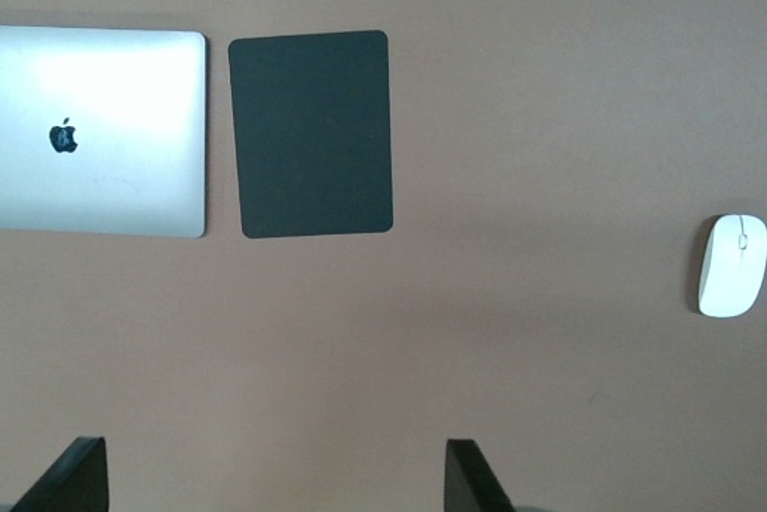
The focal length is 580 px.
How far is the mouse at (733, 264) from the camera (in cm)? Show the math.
True size ≈ 11.2 cm
Edge pixels: (723, 318), (743, 216)
Size in pixels = √((743 − 723)² + (318 − 216)²) = 104 px
Distance from the camera = focal length × true size ÷ size in pixels = 580 × 11.2 ÷ 104 = 62.5 cm
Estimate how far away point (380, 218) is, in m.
0.623
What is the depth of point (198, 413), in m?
0.678
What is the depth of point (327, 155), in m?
0.609
